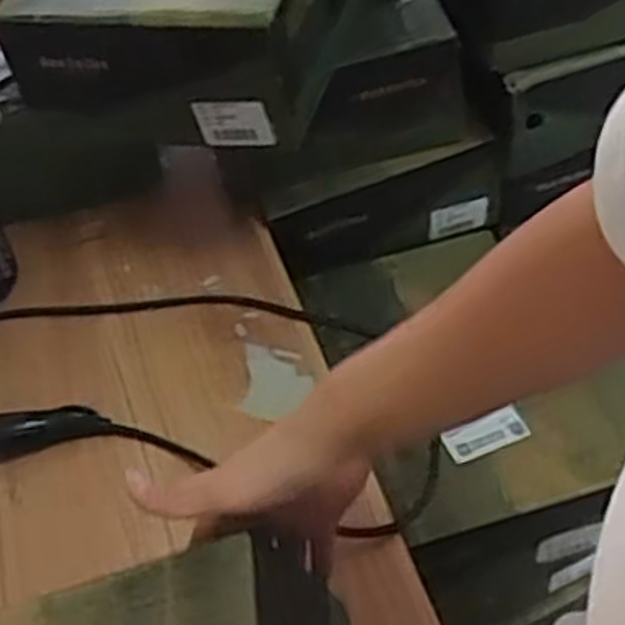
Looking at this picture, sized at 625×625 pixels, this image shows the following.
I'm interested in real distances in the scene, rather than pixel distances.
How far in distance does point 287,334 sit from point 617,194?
0.535m

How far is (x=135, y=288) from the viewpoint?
89.8 centimetres

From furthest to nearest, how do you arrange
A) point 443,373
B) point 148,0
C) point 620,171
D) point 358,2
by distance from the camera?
point 358,2
point 148,0
point 443,373
point 620,171

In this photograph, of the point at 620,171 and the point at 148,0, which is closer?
the point at 620,171

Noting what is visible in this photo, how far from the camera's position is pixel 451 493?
2.676 feet

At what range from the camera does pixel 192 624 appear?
475 millimetres

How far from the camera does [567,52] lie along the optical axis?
88.4 centimetres

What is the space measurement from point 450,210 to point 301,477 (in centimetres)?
57.2

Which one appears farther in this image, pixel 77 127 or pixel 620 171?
pixel 77 127

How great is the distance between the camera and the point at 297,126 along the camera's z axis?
783mm

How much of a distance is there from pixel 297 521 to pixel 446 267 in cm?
49.7

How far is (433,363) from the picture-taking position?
1.575 ft

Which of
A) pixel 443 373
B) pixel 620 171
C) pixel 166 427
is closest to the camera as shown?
pixel 620 171

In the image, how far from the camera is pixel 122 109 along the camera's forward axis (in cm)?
79.6

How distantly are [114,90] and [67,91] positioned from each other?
1.82 inches

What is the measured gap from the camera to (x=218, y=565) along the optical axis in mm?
487

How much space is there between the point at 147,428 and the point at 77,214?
0.283 metres

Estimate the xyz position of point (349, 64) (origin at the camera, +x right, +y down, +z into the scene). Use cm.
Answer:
(3.4, -23.1, 86.1)

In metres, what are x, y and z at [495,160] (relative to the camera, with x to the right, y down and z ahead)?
(0.190, -0.158, 0.971)

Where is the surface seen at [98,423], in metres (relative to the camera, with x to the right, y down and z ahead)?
(-0.182, 0.094, 0.800)

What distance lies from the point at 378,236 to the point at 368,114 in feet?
0.480

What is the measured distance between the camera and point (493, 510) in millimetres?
816

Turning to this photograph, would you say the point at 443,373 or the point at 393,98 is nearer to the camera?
the point at 443,373
